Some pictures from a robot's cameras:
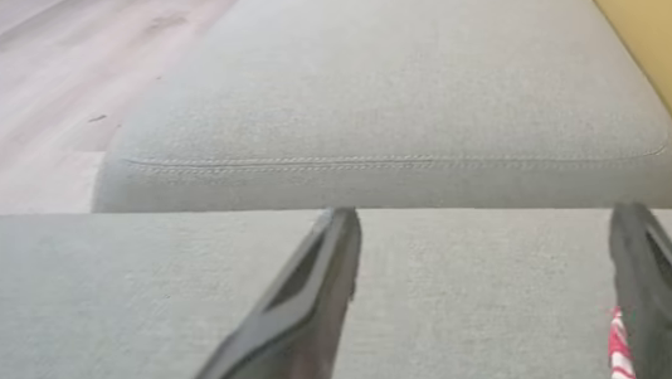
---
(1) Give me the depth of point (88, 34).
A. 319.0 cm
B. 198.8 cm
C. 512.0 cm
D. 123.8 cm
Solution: B
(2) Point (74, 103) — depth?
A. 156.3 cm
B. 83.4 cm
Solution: A
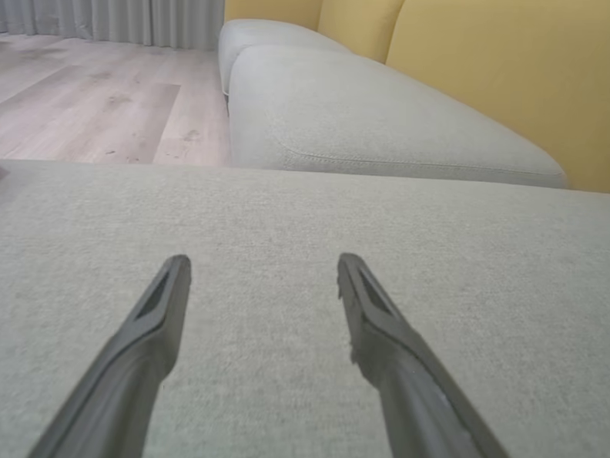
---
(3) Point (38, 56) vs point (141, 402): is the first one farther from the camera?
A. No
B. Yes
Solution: B
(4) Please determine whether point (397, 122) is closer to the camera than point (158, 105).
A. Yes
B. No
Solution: A
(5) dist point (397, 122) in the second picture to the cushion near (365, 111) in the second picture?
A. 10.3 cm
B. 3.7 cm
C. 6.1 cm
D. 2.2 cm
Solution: C
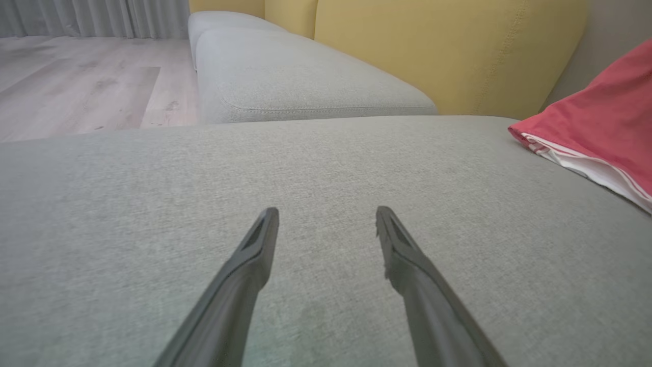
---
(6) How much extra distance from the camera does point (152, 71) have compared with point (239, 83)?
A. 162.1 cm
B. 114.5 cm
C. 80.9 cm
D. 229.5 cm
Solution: B
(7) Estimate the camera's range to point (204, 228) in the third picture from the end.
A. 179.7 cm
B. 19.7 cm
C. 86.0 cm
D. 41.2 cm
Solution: D
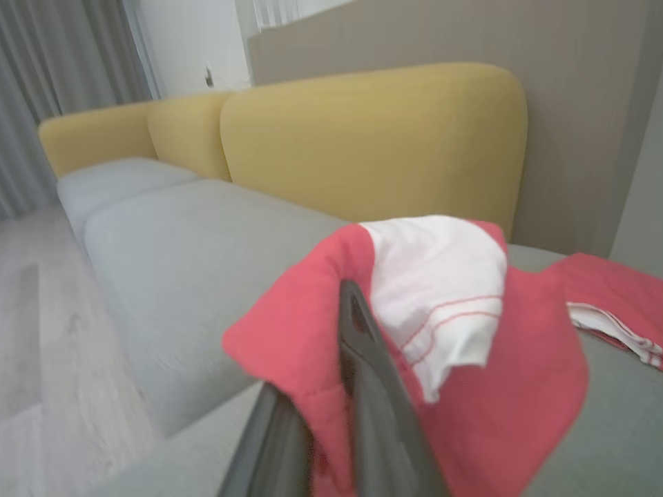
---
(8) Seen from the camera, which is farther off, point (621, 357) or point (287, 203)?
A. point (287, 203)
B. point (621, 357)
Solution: A
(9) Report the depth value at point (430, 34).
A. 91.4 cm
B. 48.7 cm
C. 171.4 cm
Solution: A
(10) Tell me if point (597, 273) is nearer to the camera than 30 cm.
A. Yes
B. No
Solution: B
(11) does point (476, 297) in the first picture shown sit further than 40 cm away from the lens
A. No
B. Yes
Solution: A
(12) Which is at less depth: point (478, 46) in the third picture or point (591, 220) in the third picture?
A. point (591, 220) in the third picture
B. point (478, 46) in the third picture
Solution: A
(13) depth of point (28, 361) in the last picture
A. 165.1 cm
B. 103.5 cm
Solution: B
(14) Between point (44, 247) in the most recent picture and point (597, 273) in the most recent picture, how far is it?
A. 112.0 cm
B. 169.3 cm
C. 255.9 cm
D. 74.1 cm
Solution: C
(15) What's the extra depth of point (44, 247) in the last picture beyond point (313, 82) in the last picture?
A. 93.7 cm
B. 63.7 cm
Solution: A
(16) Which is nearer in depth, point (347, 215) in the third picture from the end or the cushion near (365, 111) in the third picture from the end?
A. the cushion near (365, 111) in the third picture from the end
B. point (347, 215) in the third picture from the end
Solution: B
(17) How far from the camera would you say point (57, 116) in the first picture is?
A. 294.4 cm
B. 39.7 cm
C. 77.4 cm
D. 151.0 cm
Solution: D
